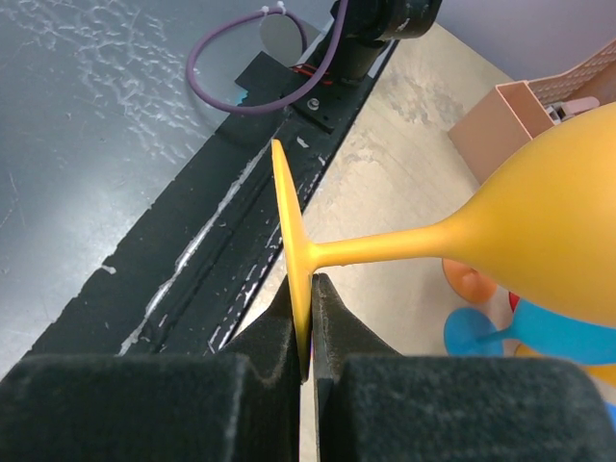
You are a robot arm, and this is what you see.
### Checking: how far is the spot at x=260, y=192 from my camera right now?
about 39.9 cm

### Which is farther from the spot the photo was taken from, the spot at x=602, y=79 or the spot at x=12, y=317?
the spot at x=602, y=79

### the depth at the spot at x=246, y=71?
about 45.5 cm

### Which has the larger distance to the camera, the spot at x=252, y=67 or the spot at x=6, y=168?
the spot at x=252, y=67

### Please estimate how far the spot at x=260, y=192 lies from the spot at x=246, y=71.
about 14.8 cm

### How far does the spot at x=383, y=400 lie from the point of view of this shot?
about 3.2 cm

